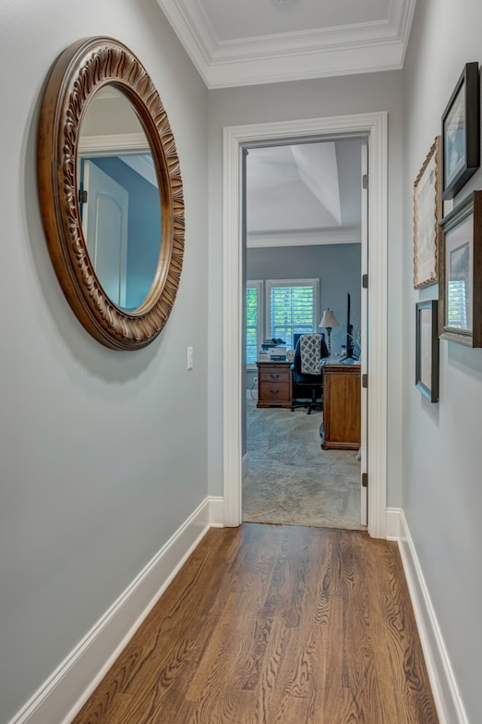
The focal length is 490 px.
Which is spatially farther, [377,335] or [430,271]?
[377,335]

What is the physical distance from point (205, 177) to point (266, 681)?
7.85ft

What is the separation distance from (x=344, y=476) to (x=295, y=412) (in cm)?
290

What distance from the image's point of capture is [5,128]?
1.16 meters

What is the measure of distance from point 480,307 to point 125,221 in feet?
4.16

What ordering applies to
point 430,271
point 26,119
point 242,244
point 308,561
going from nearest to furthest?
point 26,119, point 430,271, point 308,561, point 242,244

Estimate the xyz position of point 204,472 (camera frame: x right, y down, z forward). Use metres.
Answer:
(-0.21, 0.63, 2.86)

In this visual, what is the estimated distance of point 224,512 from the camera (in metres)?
2.90

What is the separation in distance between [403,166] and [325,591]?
2.14m

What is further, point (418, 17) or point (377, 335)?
point (377, 335)

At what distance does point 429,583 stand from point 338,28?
8.75ft

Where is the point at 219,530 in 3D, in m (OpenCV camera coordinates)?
(-0.12, 0.96, 2.88)

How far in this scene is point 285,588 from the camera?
225 cm

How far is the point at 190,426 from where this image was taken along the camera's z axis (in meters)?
2.59

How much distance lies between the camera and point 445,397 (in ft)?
5.09

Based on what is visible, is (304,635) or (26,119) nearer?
(26,119)

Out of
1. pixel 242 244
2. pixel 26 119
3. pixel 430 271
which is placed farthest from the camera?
pixel 242 244

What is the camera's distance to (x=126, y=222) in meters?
1.80

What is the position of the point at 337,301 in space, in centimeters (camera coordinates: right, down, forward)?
(159, -100, 796)

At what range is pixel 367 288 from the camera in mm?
2712

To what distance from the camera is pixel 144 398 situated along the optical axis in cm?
200

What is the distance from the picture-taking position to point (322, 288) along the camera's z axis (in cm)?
800

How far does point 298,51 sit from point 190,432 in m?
2.17
